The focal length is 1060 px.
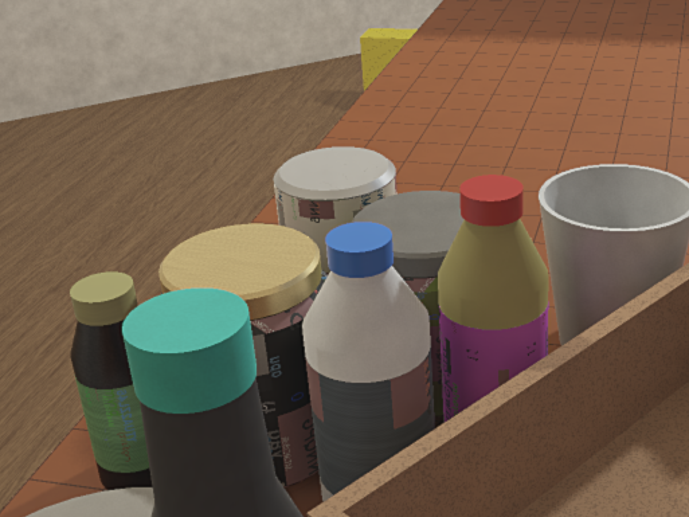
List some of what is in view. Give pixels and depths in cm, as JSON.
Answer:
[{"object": "bottle", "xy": [490, 296], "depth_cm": 49.4}]

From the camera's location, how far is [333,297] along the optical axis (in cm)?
47.9

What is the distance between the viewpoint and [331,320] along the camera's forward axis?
47.9 cm

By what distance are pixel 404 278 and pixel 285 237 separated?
0.216 ft

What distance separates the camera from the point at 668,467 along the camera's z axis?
1.754ft

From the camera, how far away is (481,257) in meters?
0.494

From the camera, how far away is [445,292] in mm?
509

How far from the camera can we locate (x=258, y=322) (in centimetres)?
50.4

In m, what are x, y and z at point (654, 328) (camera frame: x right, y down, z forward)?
(0.164, 0.037, 0.551)

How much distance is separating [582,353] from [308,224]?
0.624 ft

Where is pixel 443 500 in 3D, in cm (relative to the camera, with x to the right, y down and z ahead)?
(4.4, 10.7, 46.9)

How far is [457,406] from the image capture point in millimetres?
534

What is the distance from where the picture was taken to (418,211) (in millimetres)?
589
